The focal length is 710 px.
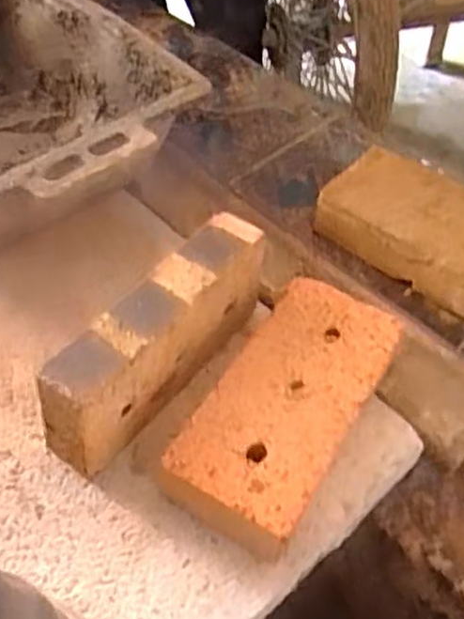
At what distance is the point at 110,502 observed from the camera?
57.6 cm

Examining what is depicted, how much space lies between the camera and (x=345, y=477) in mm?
607

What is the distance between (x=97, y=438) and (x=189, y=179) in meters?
0.379

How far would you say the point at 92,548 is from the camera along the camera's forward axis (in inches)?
21.62

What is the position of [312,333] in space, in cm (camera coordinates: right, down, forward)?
(6.9, 2.1, 63.2)

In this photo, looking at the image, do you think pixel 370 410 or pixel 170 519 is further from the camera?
pixel 370 410

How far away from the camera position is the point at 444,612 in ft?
2.161

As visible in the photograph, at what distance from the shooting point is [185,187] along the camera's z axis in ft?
2.683

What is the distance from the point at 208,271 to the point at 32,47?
1.567ft

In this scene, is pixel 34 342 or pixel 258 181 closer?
pixel 34 342

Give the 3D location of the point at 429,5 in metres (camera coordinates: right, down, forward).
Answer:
(0.335, -0.519, 1.228)

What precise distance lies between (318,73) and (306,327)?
0.937 metres

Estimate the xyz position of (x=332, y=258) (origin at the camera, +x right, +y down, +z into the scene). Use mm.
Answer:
(102, -53, 745)

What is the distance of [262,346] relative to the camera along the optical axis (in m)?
0.621

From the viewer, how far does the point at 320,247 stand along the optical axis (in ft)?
2.464

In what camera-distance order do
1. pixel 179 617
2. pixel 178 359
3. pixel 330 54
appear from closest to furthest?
pixel 179 617 < pixel 178 359 < pixel 330 54

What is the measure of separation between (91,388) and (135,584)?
15.2 cm

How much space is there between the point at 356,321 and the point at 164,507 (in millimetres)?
233

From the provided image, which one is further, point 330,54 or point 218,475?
point 330,54

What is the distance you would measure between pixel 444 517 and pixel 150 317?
33.2cm

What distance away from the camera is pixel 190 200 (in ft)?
2.670

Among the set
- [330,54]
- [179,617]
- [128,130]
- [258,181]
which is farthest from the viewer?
[330,54]

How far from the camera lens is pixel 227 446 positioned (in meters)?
0.555
